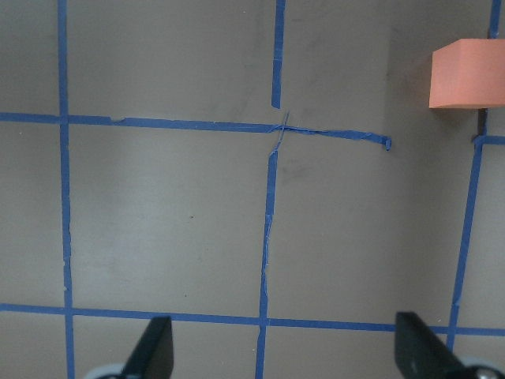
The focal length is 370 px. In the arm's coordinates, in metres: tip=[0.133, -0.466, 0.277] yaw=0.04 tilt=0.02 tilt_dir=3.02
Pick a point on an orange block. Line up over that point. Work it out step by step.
Orange block: pixel (469, 66)
Going straight down, the gripper lands at: (270, 215)
Error right in the image ≈ 0.194 m
Error up in the image ≈ 0.153 m
Image right, in the arm's axes = (cos(yaw), sin(yaw)) = (cos(0.04), sin(0.04)) = (0.999, 0.040)
Image up, in the arm's axes = (-sin(yaw), cos(yaw)) = (-0.040, 0.999)
Move = error right × image right + error up × image up = 0.194 × (0.999, 0.040) + 0.153 × (-0.040, 0.999) = (0.188, 0.161) m
Target = tip + move = (0.133, -0.466) + (0.188, 0.161) = (0.321, -0.305) m
Distance to move = √(0.188² + 0.161²) = 0.248 m
Lined up already (within 0.02 m)? 0.248 ≥ 0.02, so no
